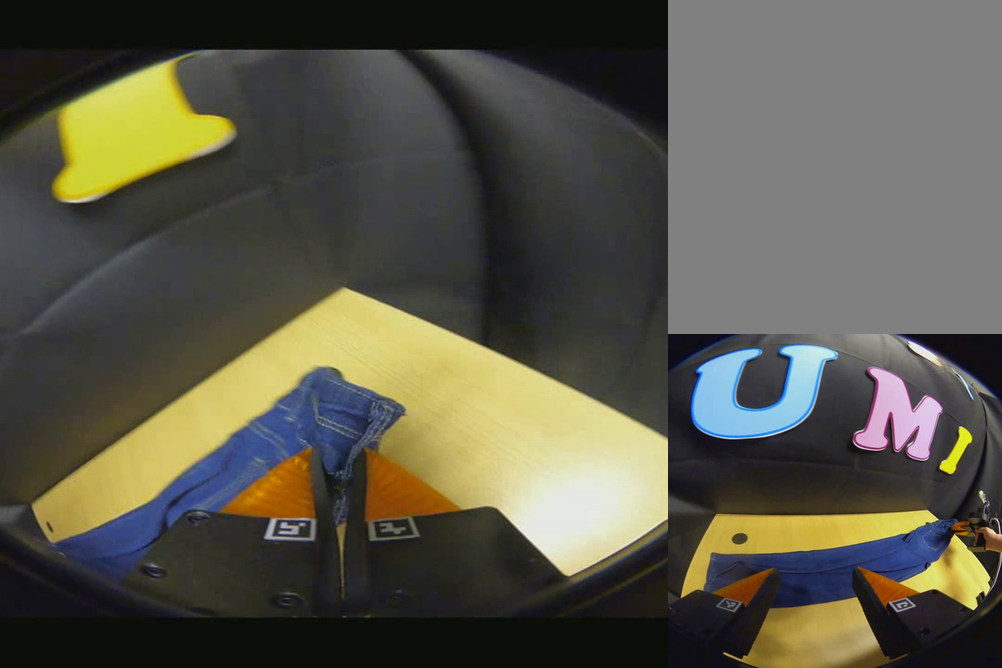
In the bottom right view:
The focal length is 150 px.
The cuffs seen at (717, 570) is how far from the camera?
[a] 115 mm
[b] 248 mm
b
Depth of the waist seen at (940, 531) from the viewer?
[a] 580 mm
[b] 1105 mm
a
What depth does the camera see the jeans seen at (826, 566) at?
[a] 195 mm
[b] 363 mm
b
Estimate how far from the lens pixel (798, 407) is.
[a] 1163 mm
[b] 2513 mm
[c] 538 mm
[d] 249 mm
d
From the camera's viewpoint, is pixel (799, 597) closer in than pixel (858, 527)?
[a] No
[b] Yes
b
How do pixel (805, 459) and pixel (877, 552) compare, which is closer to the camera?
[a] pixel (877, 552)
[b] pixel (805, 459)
b
